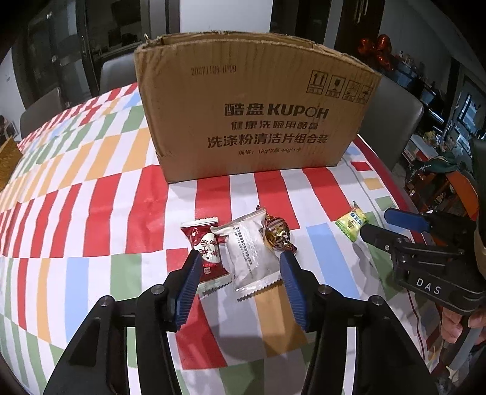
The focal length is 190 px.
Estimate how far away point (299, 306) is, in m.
0.075
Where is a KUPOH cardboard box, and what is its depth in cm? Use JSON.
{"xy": [230, 102], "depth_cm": 13.3}
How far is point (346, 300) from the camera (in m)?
0.070
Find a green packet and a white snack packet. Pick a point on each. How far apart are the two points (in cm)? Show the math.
Green packet: at (351, 221), depth ≈ 17.6 cm
White snack packet: at (255, 266), depth ≈ 14.0 cm
Gap in the image plane ≈ 11.3 cm
Depth gap = 17.6 - 14.0 = 3.6 cm
Distance = √(gap in the image plane² + depth gap²) = √(11.3² + 3.6²) = 11.9 cm
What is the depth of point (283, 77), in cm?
11.8
